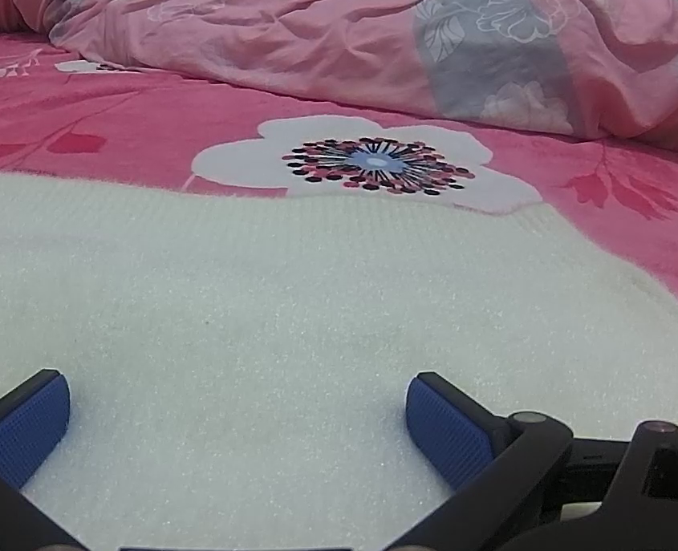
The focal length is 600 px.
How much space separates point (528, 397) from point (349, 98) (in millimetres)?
473

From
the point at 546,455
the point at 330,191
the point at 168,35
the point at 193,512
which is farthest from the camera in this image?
the point at 168,35

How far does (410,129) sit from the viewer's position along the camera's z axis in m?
0.524

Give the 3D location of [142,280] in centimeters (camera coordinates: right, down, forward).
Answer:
(-5.7, 0.2, 16.8)

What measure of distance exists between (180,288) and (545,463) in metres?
0.118

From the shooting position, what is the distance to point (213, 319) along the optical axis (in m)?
0.158

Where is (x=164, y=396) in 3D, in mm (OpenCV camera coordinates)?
(-39, 28, 131)

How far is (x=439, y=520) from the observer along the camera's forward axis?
6.9 centimetres

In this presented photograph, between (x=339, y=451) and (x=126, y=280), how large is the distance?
0.083 meters

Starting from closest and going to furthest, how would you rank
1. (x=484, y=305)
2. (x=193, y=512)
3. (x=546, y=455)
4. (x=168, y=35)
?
(x=546, y=455) → (x=193, y=512) → (x=484, y=305) → (x=168, y=35)

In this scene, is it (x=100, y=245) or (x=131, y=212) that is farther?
(x=131, y=212)

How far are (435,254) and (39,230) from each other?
13.6 centimetres

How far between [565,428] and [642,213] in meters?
0.380

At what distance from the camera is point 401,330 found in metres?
0.164

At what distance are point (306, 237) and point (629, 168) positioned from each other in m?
0.426

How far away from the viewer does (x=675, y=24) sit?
1.749 ft

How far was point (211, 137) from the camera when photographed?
461 mm

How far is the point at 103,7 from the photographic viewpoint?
76.9 cm

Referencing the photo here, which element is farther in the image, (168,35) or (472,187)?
(168,35)

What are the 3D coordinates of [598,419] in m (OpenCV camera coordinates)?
(0.064, 0.035, 0.133)

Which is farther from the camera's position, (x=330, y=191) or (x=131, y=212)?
(x=330, y=191)

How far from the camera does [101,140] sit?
17.11 inches

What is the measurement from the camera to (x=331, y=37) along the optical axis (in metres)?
0.569
